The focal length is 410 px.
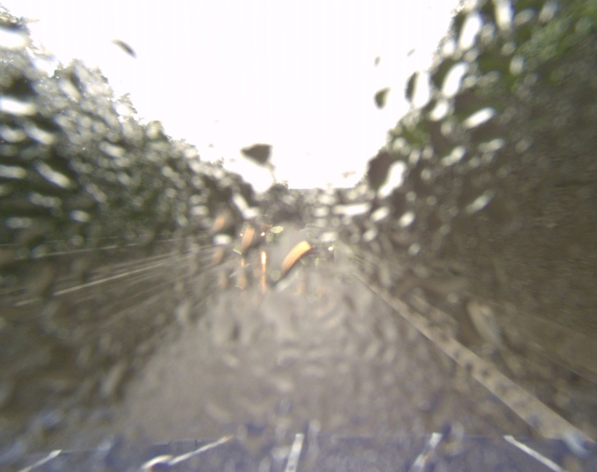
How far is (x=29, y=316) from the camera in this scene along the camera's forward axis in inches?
324

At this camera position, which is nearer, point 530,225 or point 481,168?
point 530,225

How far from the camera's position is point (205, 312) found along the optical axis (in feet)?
26.5

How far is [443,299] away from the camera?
26.4ft

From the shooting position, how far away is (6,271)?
10.8 meters

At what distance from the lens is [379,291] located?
9.87m

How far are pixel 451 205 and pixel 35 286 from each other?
11712 mm

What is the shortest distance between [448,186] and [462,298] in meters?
3.62

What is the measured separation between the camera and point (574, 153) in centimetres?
577

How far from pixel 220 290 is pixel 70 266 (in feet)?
20.8

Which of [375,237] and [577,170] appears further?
[375,237]

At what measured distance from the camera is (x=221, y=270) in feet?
50.4

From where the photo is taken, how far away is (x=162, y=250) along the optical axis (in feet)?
74.2

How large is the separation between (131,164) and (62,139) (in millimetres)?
7266

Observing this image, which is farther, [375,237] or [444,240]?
[375,237]

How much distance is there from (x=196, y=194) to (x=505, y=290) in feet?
239

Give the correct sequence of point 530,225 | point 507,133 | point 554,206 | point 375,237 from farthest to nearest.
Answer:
point 375,237, point 507,133, point 530,225, point 554,206

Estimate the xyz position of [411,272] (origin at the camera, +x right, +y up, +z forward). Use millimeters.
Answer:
(3327, -1076, 11966)

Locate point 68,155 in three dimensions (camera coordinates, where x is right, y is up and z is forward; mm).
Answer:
(-23365, 8169, 41251)

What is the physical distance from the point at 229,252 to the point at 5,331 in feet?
60.9

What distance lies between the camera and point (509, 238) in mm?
6911

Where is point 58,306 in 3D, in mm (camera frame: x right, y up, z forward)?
(-5457, -1591, 9294)

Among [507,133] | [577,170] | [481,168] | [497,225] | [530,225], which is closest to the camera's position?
[577,170]
